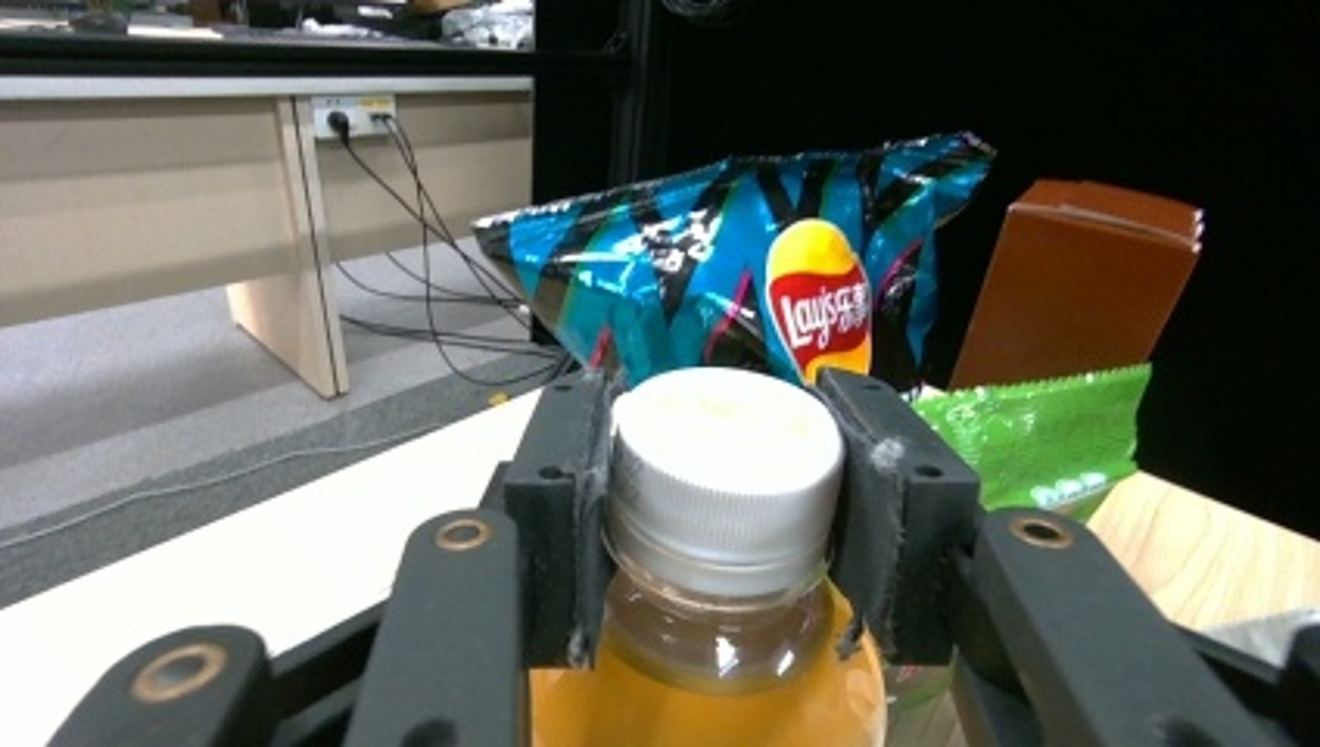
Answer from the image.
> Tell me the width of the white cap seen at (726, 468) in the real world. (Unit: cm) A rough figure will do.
3
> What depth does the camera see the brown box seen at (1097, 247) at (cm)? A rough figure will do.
19
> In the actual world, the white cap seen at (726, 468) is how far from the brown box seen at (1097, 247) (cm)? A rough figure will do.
17
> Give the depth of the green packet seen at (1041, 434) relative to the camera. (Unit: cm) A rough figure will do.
18
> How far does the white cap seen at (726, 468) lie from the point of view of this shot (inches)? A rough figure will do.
3
